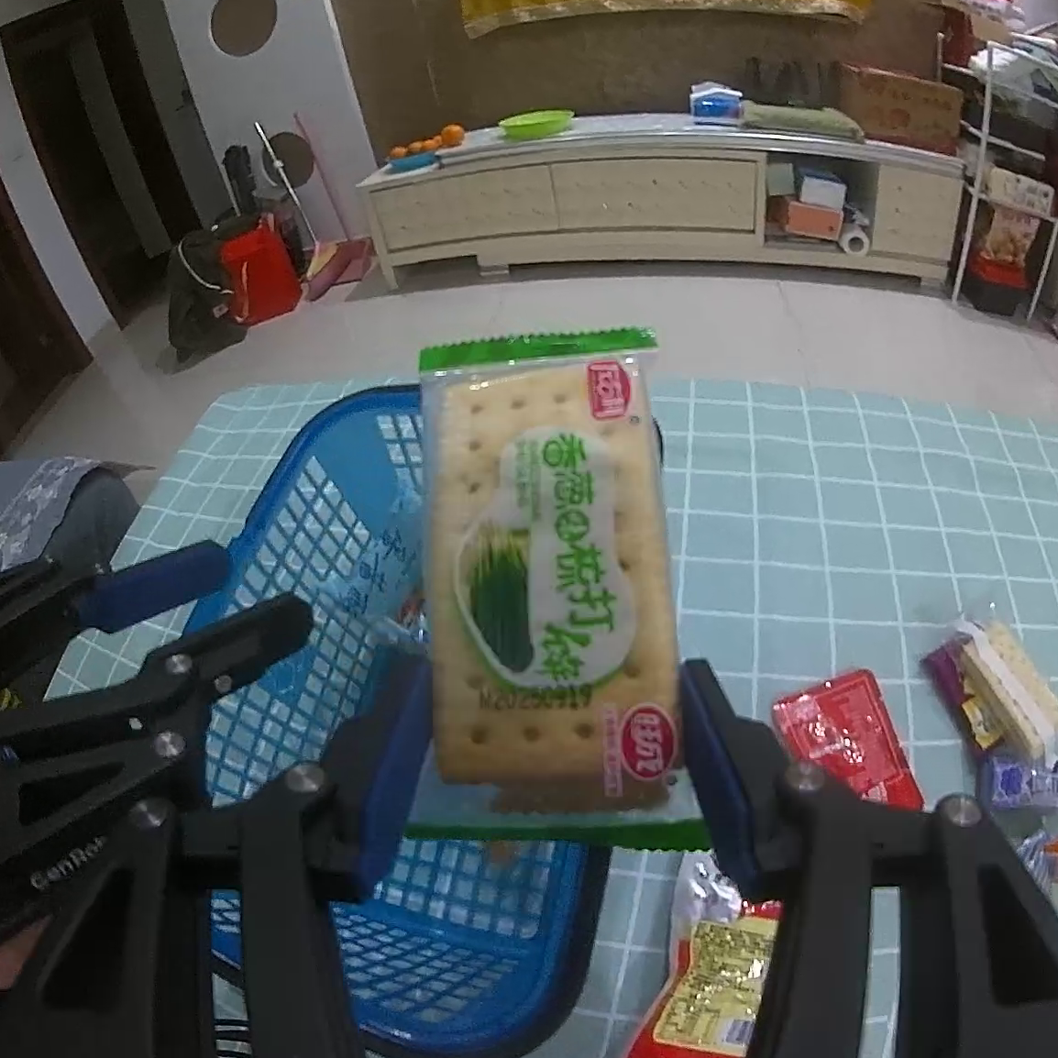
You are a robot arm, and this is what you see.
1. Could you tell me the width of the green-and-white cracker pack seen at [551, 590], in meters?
about 0.053 m
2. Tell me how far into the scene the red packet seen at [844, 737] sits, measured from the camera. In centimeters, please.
about 22.6 cm
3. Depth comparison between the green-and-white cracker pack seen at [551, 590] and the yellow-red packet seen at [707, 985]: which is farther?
the yellow-red packet
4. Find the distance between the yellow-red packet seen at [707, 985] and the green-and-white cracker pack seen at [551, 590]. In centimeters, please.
about 19.3 cm
